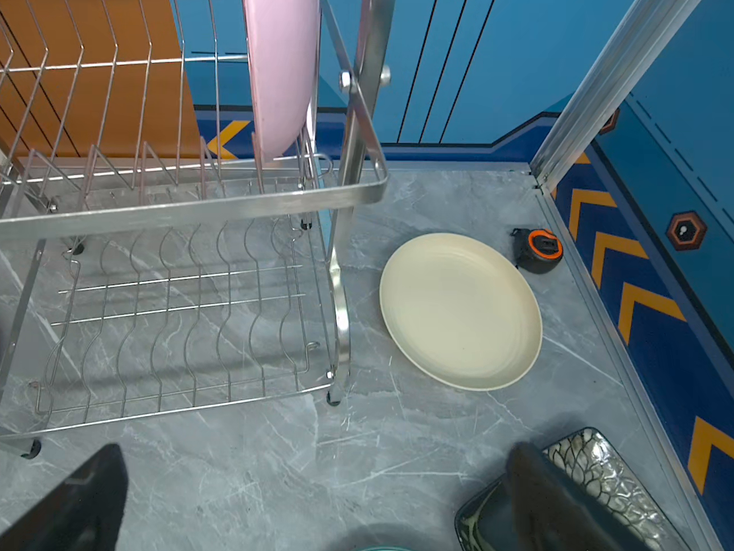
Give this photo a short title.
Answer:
Dish rack on a grey marbled surface
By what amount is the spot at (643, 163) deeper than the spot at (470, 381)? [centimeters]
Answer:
It's 8.7 centimeters deeper.
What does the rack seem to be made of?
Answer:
Shiny metal
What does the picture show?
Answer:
A metal dish rack holding a pink dish stands on a grey marbled surface beside a cream plate, a small tape measure and a dark, textured dish, with blue patterned walls behind.
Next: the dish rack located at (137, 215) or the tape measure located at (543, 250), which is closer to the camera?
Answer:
The dish rack is nearer the lens.
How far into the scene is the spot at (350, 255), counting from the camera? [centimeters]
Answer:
Looks like 53.4 centimeters.
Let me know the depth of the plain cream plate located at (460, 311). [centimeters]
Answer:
Looks like 51.3 centimeters.
